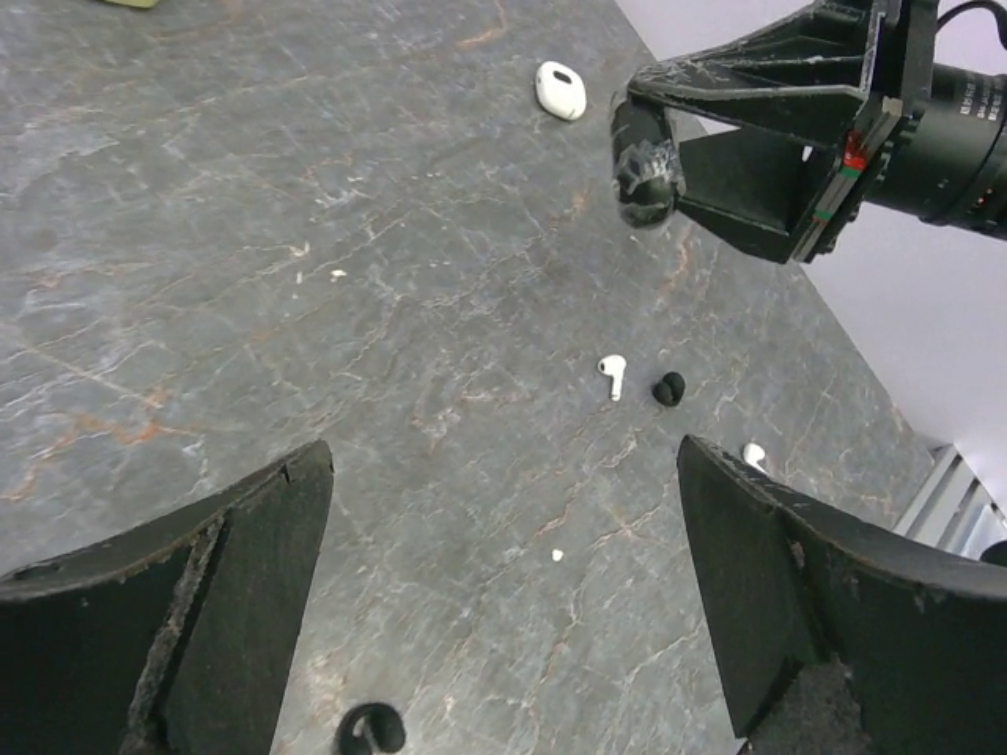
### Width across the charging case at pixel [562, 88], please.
Just about 0.046 meters.

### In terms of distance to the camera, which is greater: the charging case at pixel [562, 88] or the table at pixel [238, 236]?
It's the charging case.

